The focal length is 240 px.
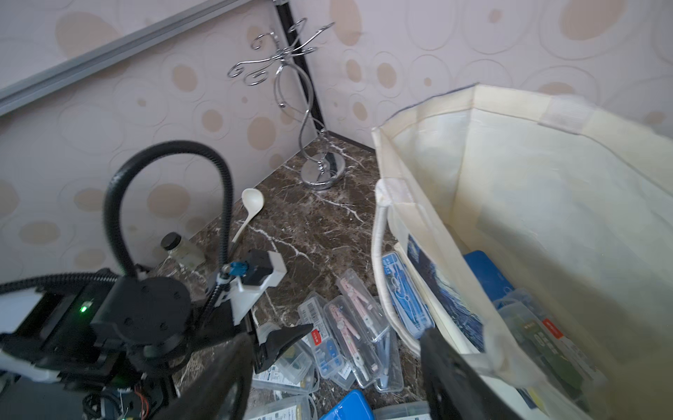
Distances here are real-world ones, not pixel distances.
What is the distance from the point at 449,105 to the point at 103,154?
72.8cm

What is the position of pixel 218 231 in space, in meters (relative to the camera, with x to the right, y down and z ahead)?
(-0.343, 0.064, 0.692)

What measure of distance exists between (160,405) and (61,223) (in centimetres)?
45.0

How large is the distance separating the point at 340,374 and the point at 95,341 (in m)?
0.315

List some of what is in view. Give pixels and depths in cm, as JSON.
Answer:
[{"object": "solid blue case", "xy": [484, 272], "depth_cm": 40.7}, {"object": "small jar", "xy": [182, 250], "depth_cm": 57.4}]

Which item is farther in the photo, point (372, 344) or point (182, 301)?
point (372, 344)

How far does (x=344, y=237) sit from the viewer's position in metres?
0.570

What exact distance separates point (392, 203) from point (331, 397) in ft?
1.074

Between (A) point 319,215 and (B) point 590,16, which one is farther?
(A) point 319,215

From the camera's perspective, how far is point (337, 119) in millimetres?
834

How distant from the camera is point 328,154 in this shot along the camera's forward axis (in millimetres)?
756

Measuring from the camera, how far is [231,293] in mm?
279

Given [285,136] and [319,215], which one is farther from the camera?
[285,136]

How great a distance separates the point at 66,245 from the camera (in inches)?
22.26

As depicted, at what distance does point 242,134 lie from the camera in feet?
2.448

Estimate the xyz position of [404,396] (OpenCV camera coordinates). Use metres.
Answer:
(0.106, 0.271, 0.362)

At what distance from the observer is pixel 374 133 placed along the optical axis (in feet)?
0.989

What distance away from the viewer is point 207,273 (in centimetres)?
60.4
